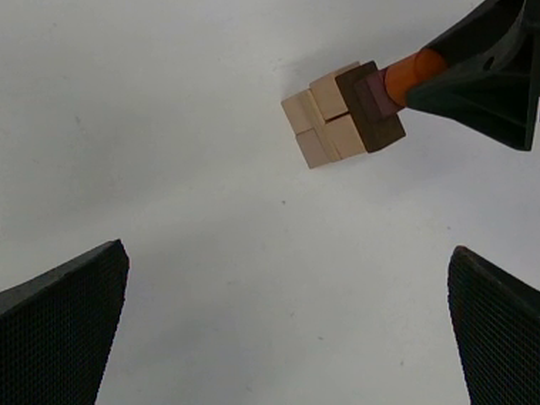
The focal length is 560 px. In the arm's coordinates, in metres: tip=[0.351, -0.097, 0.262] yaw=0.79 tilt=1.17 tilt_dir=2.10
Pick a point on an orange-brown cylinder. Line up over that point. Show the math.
Orange-brown cylinder: pixel (426, 64)
Where the gripper would land: (94, 281)
Error right in the picture ≈ 0.154 m
Error up in the picture ≈ 0.132 m
Picture right, in the arm's axes = (cos(yaw), sin(yaw)) = (cos(0.79), sin(0.79)) = (0.704, 0.710)
Picture up, in the arm's axes = (-sin(yaw), cos(yaw)) = (-0.710, 0.704)
Move = error right · picture right + error up · picture up = 0.154 · (0.704, 0.710) + 0.132 · (-0.710, 0.704) = (0.015, 0.202) m
Goal = tip + move = (0.351, -0.097) + (0.015, 0.202) = (0.366, 0.105) m
Distance to move = √(0.015² + 0.202²) = 0.203 m
Lined up before the move (within 0.02 m)? 0.203 ≥ 0.02, so no
